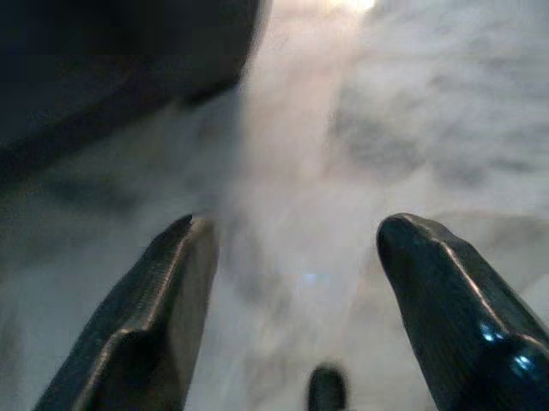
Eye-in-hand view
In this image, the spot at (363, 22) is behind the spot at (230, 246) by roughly 109 mm.
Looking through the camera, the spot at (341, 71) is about 794 mm away.
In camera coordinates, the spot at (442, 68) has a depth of 807 mm.
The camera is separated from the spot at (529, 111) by 802 mm.
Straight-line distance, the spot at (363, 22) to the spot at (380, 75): 139 mm.
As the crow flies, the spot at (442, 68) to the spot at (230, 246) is 634 mm.
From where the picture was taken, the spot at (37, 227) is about 835 mm away.
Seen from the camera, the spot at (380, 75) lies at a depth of 795 mm.
